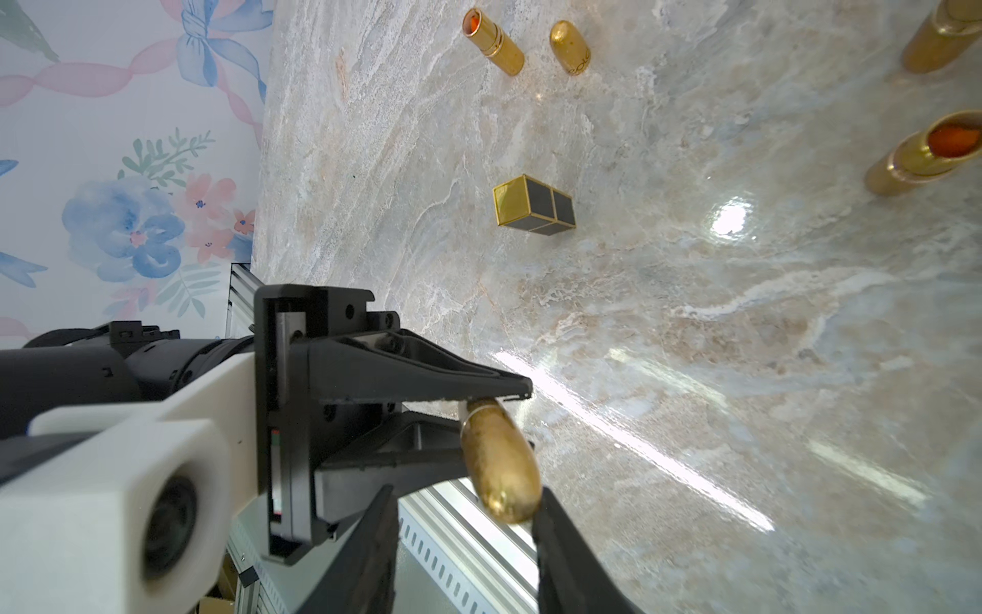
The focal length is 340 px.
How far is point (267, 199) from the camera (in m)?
0.543
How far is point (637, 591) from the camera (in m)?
0.246
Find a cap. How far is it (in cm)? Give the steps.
Position in the image: (499, 462)
Opposite edges: (467, 472), (532, 449)
Size in the image = √((532 − 467)² + (472 − 449)²) = 69 px
Physical size ≈ 1.9 cm
Depth = focal length × physical size ÷ size in the image = 340 × 1.9 ÷ 69 = 9.4 cm
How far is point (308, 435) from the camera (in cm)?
12.3
